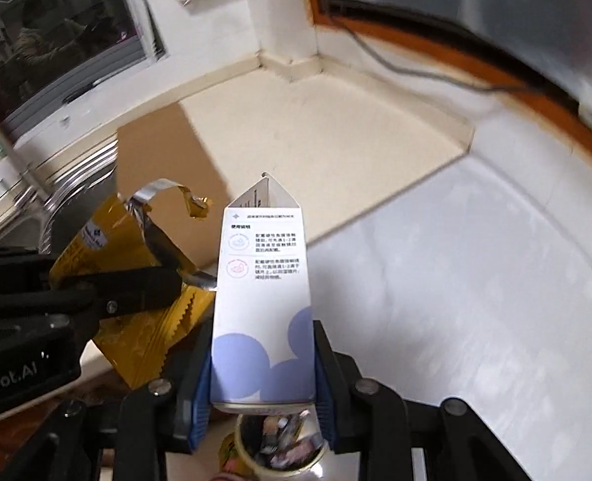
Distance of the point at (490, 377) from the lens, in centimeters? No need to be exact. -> 22 cm, roughly.
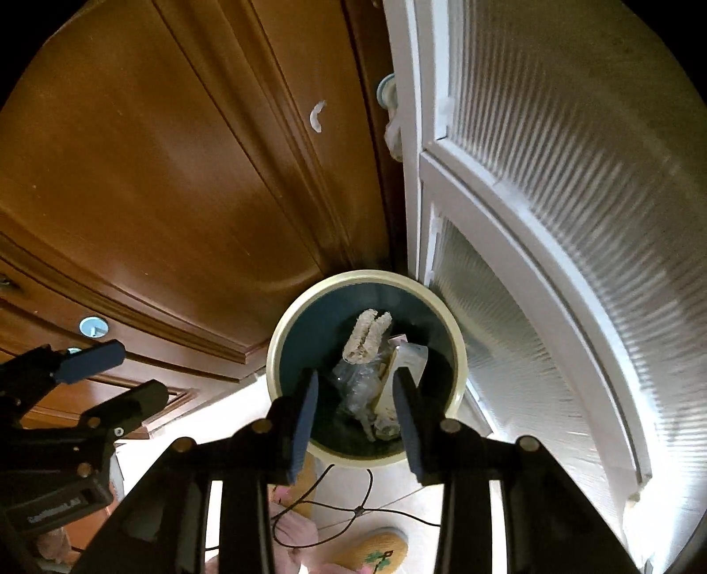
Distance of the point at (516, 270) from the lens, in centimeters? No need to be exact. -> 13 cm, roughly.
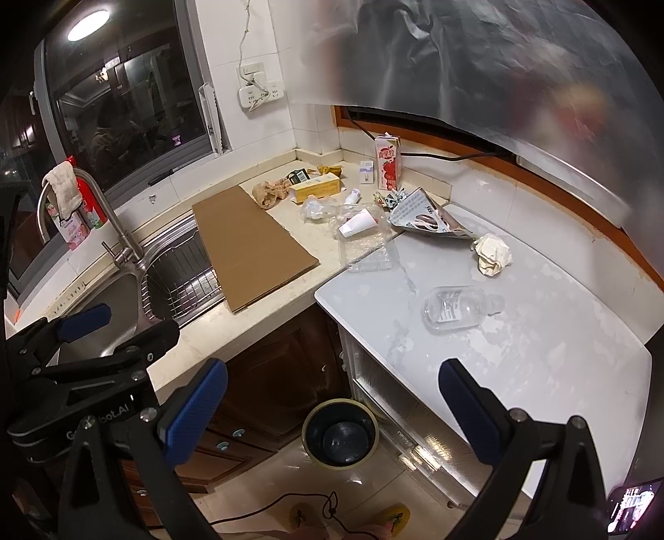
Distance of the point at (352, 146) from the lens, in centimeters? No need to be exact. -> 70 cm, roughly.
